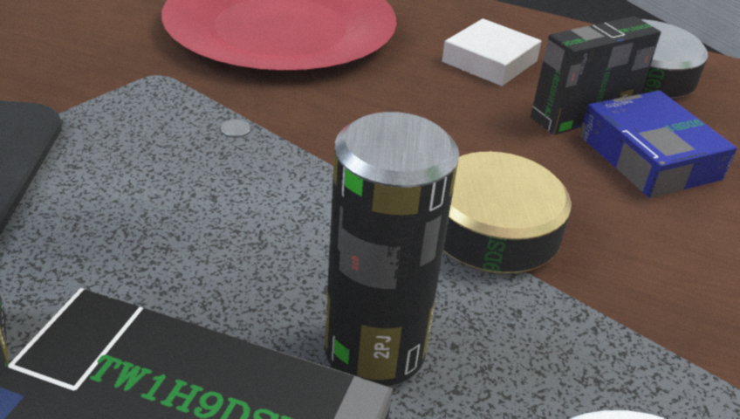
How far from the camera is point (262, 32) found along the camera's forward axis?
693mm

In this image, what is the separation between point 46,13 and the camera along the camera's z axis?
0.70 meters

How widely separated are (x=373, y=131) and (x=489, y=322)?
154 millimetres

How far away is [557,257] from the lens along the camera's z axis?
0.49 m

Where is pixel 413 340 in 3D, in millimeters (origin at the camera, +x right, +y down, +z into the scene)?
(21, 63, 384)

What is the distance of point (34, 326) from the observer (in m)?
0.42

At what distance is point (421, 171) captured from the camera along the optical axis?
323 millimetres

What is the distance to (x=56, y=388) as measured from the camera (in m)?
0.20

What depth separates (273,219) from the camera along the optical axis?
1.646ft

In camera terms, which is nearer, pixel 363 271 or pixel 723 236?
pixel 363 271

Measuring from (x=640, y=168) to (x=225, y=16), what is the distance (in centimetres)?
38.2

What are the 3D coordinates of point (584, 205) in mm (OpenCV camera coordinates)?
(143, -3, 537)

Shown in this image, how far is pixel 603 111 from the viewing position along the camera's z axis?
57.9 cm

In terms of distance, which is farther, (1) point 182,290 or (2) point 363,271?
(1) point 182,290

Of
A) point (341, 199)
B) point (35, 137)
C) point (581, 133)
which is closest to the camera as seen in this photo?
point (341, 199)

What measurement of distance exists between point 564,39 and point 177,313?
33.0 cm

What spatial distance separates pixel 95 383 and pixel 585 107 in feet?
1.57

